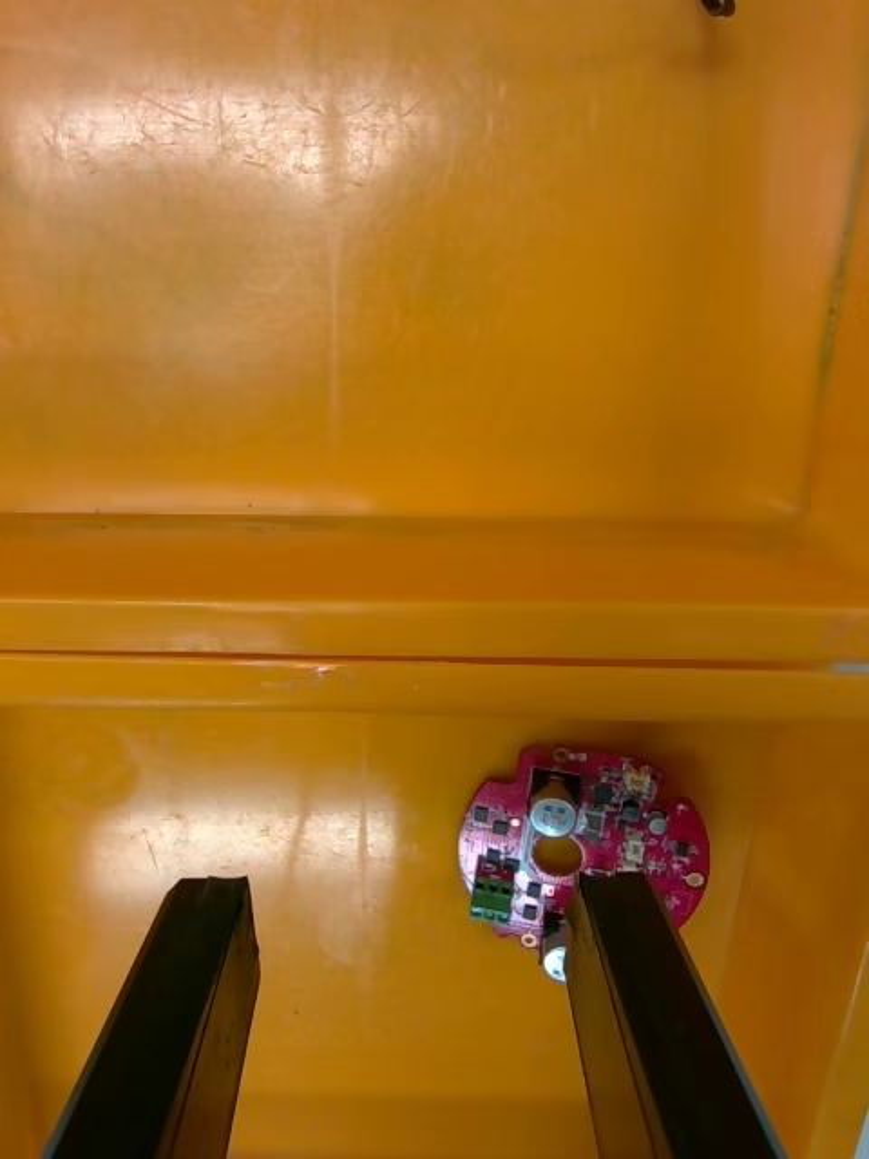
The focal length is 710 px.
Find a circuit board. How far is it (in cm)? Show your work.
Position in the image: (516, 859)
Endpoints: (461, 858), (700, 822)
Apparent size = sqrt((700 - 461)**2 + (858 - 822)**2) = 242 px
Physical size ~ 8.9 cm
Distance = focal length * physical size / apparent size = 710 * 8.9 / 242 = 26.1 cm
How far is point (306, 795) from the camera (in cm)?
26.8
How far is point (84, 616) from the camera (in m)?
0.180
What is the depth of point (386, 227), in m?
0.209
